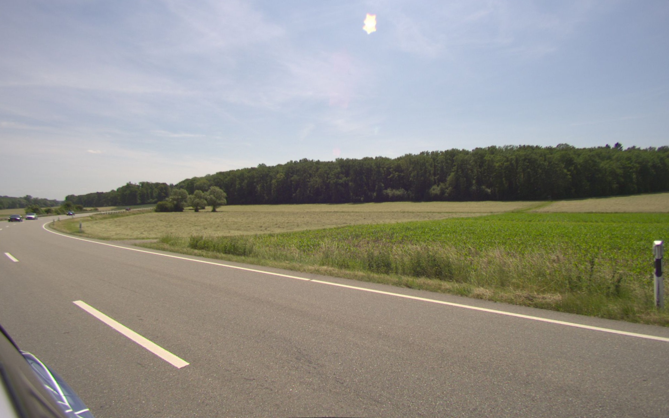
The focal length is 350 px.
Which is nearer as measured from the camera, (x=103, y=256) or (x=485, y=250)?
(x=103, y=256)

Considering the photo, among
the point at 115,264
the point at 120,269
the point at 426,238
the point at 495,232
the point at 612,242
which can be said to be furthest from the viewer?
the point at 495,232

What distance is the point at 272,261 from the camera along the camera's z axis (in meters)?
12.0

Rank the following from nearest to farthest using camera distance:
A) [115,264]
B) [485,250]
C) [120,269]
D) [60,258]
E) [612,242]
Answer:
[120,269], [115,264], [60,258], [485,250], [612,242]

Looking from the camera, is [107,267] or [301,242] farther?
[301,242]

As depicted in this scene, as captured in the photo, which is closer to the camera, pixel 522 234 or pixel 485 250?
pixel 485 250

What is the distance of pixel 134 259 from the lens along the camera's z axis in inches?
465

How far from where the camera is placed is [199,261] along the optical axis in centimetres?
1106

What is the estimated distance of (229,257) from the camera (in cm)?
1196

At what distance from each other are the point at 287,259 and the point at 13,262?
8.85m

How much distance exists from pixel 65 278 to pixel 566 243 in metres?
24.1

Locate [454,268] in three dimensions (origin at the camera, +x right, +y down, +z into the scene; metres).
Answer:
(3.03, 1.43, 8.40)

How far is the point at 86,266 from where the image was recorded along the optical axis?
10.3 m

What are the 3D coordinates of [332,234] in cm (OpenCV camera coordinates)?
(24, 221, 2925)

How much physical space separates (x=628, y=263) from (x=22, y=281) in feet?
61.5

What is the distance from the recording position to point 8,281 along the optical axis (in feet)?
26.0

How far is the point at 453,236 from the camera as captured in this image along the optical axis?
24.6 meters

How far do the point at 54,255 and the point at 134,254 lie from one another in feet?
9.49

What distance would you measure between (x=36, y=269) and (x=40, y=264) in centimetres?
132

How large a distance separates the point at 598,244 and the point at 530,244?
121 inches

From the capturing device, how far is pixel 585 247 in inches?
688

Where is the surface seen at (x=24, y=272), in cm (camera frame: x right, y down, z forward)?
(-815, 168, 929)

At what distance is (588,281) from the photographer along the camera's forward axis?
687 cm
